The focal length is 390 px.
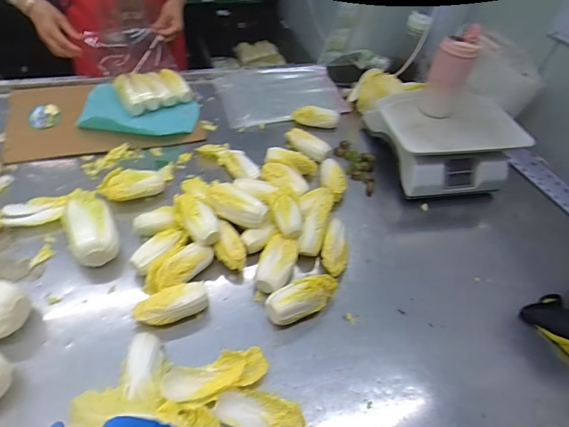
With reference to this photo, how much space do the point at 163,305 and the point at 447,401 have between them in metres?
0.450

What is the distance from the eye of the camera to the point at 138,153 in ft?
2.899

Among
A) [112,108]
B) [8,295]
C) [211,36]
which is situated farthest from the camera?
[211,36]

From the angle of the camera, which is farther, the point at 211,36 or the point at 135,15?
the point at 211,36

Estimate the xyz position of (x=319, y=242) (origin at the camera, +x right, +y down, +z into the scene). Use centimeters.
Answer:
(6.4, 5.3, 70.5)

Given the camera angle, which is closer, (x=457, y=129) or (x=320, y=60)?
(x=457, y=129)

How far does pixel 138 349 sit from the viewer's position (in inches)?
21.29

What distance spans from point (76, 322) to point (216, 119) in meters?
0.597

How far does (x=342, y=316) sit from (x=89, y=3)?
42.94 inches

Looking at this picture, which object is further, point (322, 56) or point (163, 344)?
point (322, 56)

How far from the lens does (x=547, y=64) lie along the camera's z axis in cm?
97.0

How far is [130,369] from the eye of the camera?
1.697 ft

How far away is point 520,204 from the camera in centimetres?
88.5

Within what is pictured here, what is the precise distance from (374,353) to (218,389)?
25.0cm

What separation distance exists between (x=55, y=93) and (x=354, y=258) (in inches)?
33.24

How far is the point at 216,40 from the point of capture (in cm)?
192.5

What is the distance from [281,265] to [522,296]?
0.444 meters

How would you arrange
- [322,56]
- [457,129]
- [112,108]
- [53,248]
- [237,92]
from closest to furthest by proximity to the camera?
[53,248] < [457,129] < [112,108] < [237,92] < [322,56]

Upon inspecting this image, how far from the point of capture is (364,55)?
1.214 meters

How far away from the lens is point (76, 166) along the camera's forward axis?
0.834 metres

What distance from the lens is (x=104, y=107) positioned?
95.5cm

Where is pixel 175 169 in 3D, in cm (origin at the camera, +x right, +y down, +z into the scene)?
(-23.8, -9.6, 85.4)

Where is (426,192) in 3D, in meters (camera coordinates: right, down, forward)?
(0.305, -0.046, 0.834)
